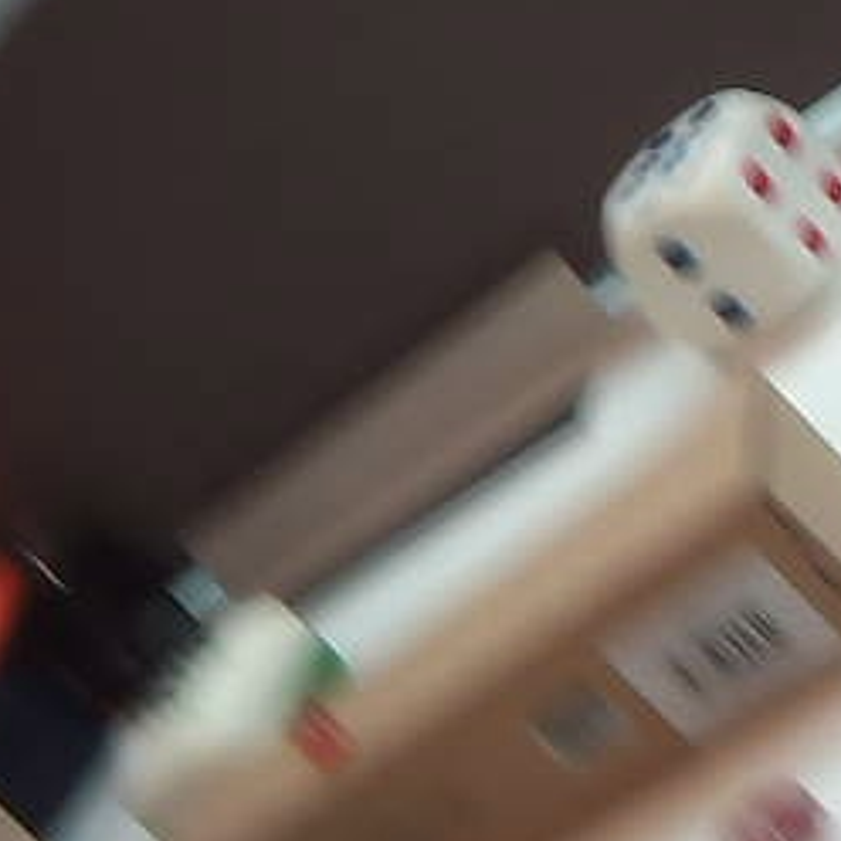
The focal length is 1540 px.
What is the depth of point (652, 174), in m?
0.67
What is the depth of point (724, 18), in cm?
76.6
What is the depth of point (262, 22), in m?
0.82
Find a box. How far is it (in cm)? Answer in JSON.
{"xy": [724, 591], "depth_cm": 43.0}
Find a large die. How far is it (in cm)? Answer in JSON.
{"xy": [730, 215], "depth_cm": 62.6}
